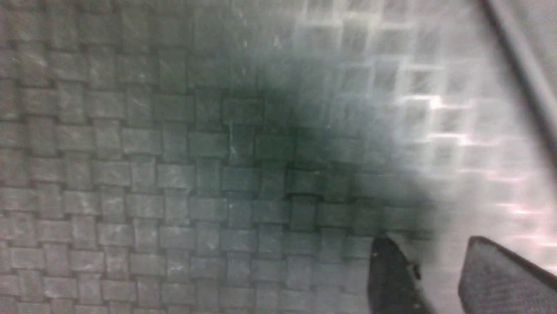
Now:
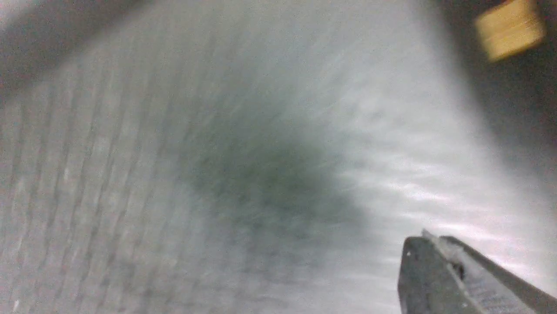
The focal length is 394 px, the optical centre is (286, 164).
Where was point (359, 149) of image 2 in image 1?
out of view
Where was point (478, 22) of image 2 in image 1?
out of view
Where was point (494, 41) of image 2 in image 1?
out of view
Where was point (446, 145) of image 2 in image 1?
out of view
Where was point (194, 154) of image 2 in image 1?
out of view
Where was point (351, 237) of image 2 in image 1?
out of view
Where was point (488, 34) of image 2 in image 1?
out of view
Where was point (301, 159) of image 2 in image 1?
out of view
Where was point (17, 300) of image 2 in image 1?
out of view
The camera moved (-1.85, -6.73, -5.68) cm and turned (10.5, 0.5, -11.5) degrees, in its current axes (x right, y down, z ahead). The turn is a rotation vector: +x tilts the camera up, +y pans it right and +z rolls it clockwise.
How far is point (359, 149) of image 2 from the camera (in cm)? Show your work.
In image 1: out of view, so can't triangulate
Depth ≈ 18.7 cm
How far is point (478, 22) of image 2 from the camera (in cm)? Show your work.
In image 1: out of view, so can't triangulate
Depth ≈ 17.9 cm
